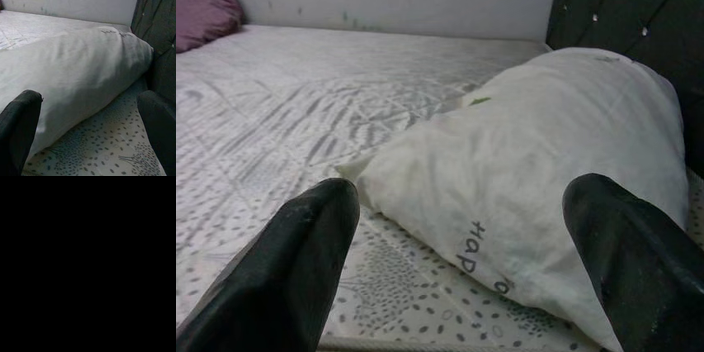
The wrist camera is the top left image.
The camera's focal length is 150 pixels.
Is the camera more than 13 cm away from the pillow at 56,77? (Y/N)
Y

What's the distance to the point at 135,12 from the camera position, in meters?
1.16 m

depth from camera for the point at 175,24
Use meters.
0.42 m

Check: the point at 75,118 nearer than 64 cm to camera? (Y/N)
Y

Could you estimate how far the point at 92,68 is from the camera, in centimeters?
34 cm

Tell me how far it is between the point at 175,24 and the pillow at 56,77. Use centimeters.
36 cm

